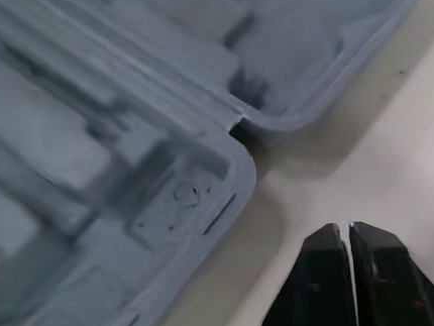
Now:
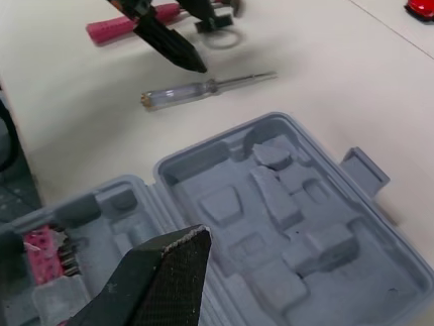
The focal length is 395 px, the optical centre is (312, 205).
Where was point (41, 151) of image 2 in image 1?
out of view
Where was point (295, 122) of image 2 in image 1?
out of view
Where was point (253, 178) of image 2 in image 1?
out of view
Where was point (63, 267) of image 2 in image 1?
out of view
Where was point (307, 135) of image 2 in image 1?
out of view
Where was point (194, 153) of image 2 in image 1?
out of view
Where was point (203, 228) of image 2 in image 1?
on the gripper
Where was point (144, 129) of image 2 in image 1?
out of view
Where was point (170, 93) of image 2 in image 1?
out of view
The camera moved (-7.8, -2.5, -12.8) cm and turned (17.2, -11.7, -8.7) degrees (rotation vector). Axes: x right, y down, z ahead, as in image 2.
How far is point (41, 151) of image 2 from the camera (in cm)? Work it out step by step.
Match in image 1: out of view, so can't triangulate
Depth ≈ 34.0 cm
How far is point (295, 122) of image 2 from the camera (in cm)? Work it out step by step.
Match in image 1: out of view, so can't triangulate
Depth ≈ 32.7 cm
